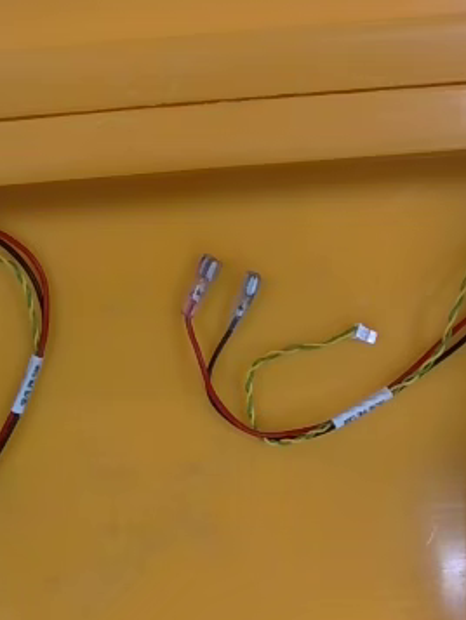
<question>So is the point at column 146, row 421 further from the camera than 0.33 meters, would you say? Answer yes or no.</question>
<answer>No.</answer>
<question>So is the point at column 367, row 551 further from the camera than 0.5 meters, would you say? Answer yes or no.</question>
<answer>No.</answer>
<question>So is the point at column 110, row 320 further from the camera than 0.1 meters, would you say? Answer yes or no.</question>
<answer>Yes.</answer>
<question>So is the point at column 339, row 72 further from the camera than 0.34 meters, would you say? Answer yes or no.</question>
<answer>No.</answer>
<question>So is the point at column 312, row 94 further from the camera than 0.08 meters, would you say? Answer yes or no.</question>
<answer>Yes.</answer>
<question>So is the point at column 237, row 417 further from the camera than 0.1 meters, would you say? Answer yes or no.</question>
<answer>Yes.</answer>
